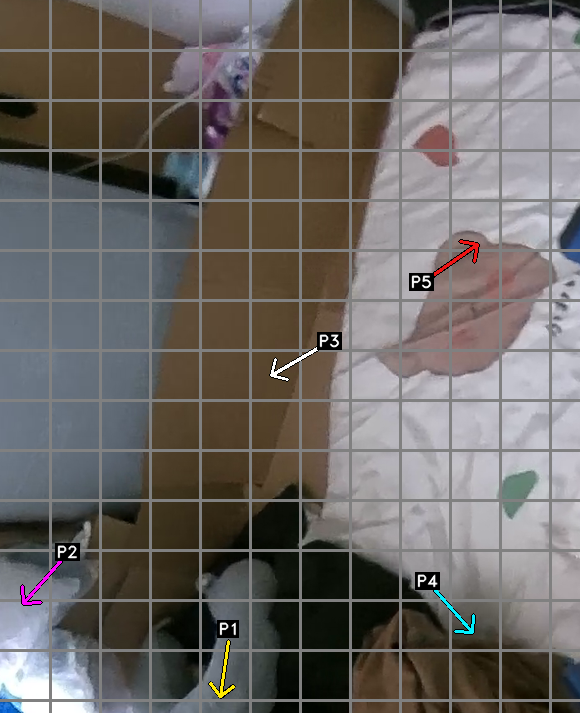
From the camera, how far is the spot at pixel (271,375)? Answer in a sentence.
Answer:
Relative to the camera, the spot at pixel (271,375) sits at a depth of 88.4 centimetres.
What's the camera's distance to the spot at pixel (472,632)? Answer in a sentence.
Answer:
The camera sees the spot at pixel (472,632) at a depth of 58.1 centimetres.
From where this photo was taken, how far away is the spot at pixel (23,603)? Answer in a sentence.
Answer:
Seen from the camera, the spot at pixel (23,603) lies at a depth of 66.8 centimetres.
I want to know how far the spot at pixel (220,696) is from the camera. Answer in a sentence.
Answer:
Along the camera's viewing axis, the spot at pixel (220,696) is 63.2 centimetres out.
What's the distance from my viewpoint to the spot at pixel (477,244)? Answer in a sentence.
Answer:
From the viewpoint of this photo, the spot at pixel (477,244) is 66.7 centimetres away.
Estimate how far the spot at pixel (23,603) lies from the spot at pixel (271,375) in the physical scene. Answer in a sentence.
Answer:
The distance of the spot at pixel (271,375) from the spot at pixel (23,603) is about 46.0 centimetres.
